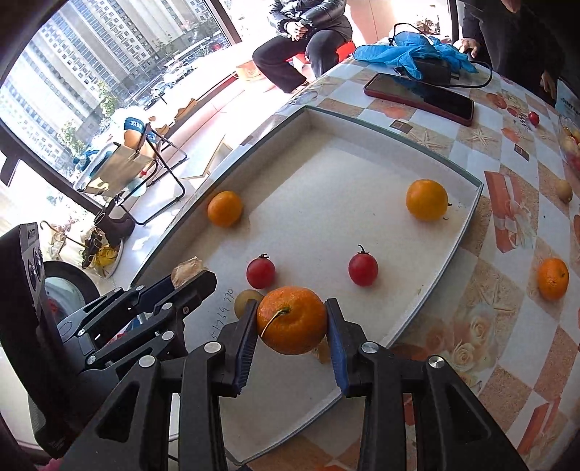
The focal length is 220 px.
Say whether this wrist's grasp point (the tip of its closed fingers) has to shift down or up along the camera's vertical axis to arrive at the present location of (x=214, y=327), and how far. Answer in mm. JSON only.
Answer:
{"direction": "down", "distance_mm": 34}

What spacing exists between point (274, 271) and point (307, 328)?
3.30 inches

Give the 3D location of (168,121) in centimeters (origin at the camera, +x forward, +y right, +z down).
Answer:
(134.6, -97.2, -98.6)

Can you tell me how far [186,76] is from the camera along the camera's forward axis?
132.6 cm

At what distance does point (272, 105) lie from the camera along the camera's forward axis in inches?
50.37

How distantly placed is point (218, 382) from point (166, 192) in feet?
4.879

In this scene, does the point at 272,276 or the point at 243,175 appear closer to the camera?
the point at 272,276

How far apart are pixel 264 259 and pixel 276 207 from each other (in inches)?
2.49

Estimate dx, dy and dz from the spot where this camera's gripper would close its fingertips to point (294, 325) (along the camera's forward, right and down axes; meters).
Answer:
(-0.032, 0.000, -0.001)

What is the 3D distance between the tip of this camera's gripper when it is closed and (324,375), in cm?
6.2

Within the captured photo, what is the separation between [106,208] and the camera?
115.5cm

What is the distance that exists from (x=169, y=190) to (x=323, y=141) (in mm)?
1342

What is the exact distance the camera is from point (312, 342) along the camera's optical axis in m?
0.100

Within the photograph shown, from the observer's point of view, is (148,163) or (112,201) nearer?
(148,163)

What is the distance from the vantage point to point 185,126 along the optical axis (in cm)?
139.9

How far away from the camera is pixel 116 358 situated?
8.3cm

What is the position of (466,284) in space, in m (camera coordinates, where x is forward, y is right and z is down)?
(0.134, 0.136, 0.028)

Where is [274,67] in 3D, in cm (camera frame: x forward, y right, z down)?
(100.1, -10.8, -106.2)

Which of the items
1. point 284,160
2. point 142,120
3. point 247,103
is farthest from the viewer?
point 247,103

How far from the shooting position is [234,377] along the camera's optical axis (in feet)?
0.217

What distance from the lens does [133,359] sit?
8.0 cm

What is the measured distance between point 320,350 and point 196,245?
167 millimetres

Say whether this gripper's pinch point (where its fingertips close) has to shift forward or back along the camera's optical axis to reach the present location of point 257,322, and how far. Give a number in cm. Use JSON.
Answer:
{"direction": "back", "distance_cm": 2.5}

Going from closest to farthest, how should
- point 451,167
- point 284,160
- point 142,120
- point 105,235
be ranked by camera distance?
point 451,167
point 284,160
point 142,120
point 105,235

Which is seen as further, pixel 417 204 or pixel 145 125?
pixel 145 125

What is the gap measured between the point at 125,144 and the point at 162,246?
100.6 centimetres

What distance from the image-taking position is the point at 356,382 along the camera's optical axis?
6.3 centimetres
